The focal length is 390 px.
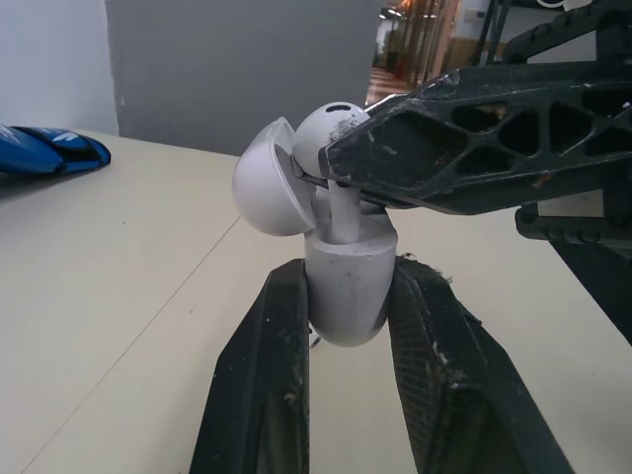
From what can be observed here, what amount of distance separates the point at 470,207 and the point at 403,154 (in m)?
0.02

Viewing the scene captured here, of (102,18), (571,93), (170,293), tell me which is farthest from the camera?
(102,18)

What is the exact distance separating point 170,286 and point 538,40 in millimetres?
289

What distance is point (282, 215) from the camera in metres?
0.08

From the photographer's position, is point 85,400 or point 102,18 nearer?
point 85,400

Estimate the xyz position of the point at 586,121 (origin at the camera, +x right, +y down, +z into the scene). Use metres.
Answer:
(0.049, -0.021, 0.068)

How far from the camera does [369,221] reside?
0.08 meters

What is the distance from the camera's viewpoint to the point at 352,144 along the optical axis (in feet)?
0.22

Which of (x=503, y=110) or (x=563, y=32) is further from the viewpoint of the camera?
(x=563, y=32)

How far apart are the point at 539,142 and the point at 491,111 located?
10 millimetres

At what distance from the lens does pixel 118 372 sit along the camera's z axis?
0.751 feet

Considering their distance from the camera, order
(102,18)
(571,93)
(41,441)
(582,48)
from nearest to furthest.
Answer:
1. (571,93)
2. (582,48)
3. (41,441)
4. (102,18)

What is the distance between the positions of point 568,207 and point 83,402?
0.24 metres

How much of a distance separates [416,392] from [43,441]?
8.29 inches

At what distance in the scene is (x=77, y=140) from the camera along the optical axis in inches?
19.64

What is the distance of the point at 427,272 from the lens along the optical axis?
0.08 meters

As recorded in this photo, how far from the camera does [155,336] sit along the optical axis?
0.26 meters

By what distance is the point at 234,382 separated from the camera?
60mm

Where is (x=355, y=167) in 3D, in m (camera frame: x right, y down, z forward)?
(0.007, -0.012, 0.068)

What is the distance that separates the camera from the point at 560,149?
0.225 feet

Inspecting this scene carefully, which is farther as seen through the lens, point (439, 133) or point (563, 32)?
point (563, 32)

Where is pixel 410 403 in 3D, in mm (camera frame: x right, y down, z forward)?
(17, 31, 70)

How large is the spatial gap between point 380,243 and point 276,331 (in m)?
0.03
